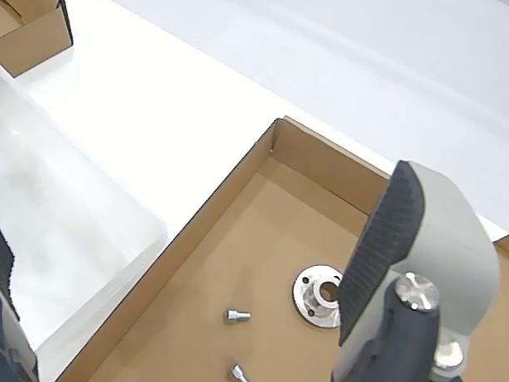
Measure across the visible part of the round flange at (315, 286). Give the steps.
Real size ≈ 5.1 cm
Opposite edges: (314, 326), (317, 265)
Size in pixels = √((317 − 314)² + (326 − 265)²) = 61 px
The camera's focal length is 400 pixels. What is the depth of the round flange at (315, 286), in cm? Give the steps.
Depth = focal length × real size / size in pixels = 400 × 5.1 / 61 = 33.4 cm
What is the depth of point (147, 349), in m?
0.33
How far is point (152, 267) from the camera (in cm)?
31.1
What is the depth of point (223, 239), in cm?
37.9
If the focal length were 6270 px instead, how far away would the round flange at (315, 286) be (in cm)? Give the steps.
Depth = focal length × real size / size in pixels = 6270 × 5.1 / 61 = 524.2 cm
